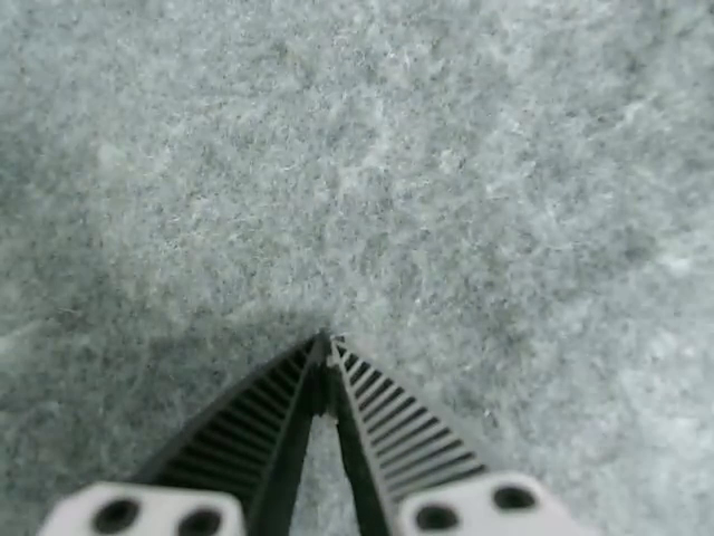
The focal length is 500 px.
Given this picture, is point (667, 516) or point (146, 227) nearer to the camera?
point (667, 516)

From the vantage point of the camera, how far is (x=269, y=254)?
141mm

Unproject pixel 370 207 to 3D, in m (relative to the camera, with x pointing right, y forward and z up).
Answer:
(0.004, 0.141, 0.017)

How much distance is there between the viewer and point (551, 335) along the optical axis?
13.2cm

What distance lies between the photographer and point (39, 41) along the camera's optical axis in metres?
0.156

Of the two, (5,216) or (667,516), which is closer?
(667,516)

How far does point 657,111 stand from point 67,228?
0.170 meters

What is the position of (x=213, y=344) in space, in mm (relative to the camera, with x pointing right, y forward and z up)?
(-40, 139, -21)

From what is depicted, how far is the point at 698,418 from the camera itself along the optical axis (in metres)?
0.127

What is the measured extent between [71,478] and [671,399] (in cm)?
16.0

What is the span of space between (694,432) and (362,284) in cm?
9.2

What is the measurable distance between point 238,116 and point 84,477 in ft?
0.359

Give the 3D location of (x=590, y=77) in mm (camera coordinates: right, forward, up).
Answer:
(65, 141, 53)

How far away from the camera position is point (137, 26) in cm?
15.4

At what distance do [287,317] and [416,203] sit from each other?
48 mm

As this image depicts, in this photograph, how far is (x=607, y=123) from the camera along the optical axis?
138 millimetres

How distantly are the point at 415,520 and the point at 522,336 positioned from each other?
0.074m

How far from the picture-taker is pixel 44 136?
15.1 cm

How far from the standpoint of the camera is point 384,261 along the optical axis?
0.138 m

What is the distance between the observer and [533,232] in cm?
13.6
